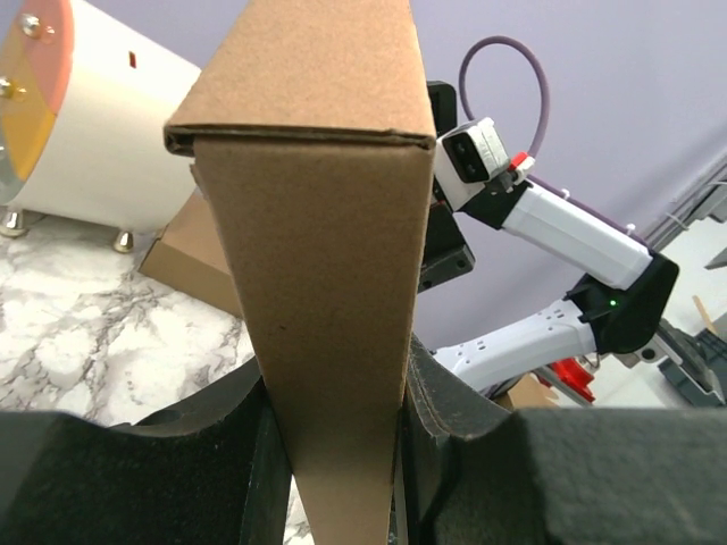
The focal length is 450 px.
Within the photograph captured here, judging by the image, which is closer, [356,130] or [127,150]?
[356,130]

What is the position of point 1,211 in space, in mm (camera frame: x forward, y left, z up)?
(508, 422, 77)

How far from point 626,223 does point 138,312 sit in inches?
31.92

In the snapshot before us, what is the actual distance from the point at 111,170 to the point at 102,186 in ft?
0.081

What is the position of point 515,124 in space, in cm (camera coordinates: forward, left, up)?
(75.2, -25.0, 26.2)

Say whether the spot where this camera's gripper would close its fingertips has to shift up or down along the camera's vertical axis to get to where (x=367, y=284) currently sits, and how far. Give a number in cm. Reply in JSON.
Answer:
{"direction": "up", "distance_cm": 1.8}

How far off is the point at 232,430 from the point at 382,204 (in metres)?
0.038

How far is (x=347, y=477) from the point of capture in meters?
0.123

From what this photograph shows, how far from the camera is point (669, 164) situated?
75.8 centimetres

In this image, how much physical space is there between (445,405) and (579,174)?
2.648 feet

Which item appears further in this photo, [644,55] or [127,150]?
[644,55]

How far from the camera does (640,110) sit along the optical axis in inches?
28.54

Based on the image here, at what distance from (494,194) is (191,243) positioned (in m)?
0.410

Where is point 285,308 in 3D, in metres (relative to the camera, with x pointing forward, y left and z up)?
(0.073, 0.013, -0.005)

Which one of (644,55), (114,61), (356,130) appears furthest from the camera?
(644,55)

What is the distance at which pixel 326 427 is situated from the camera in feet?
0.333

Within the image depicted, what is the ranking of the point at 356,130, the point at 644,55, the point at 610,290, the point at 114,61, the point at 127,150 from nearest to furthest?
1. the point at 356,130
2. the point at 114,61
3. the point at 127,150
4. the point at 610,290
5. the point at 644,55

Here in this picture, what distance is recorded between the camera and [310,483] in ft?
0.416

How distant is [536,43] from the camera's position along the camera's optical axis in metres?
0.690

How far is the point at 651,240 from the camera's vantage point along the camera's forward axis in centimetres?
79.3

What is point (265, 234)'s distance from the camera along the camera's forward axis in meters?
0.062

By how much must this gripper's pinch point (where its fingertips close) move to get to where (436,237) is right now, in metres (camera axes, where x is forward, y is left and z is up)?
(0.222, -0.065, 0.052)

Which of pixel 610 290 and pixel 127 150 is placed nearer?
pixel 127 150

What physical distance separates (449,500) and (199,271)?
602 millimetres

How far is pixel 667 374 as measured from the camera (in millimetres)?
2592

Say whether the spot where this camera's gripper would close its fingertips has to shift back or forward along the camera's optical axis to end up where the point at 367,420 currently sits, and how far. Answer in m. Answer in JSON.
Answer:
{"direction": "back", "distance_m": 0.050}

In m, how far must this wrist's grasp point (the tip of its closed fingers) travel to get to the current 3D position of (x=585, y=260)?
0.423
